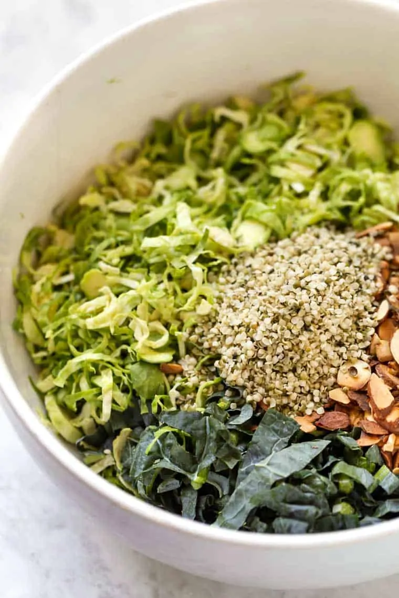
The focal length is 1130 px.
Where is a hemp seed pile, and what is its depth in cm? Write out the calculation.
Pixel: (293, 317)
Edge pixels: (232, 385), (365, 238)
Apparent size = sqrt((365 - 232)**2 + (385 - 238)**2) = 198 px
Real size ~ 9.1 cm
Distance = focal length * real size / apparent size = 1130 * 9.1 / 198 = 51.9 cm
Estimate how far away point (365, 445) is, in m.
0.49
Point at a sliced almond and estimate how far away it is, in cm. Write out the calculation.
Pixel: (380, 396)
Edge pixels: (373, 374), (385, 415)
Apparent size = sqrt((385 - 373)**2 + (415 - 374)**2) = 43 px
Real size ~ 1.9 cm
Distance = focal length * real size / apparent size = 1130 * 1.9 / 43 = 49.9 cm
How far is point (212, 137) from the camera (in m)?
0.61
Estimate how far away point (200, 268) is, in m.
0.53
